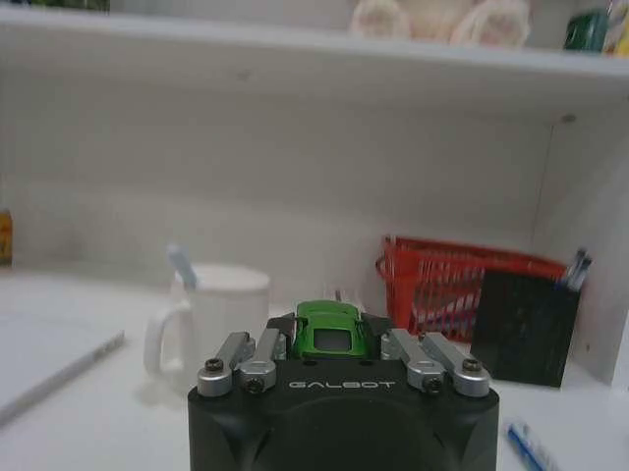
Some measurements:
**Point to the white mug, then give the depth in meters. Format: JSON**
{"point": [218, 318], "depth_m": 0.300}

